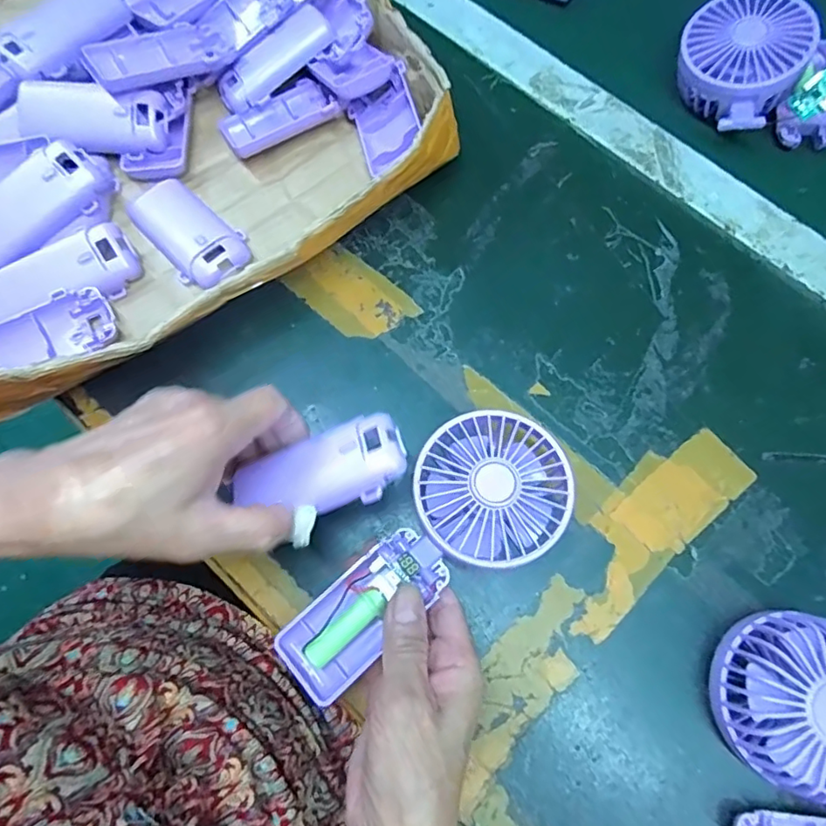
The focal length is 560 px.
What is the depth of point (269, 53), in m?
0.405
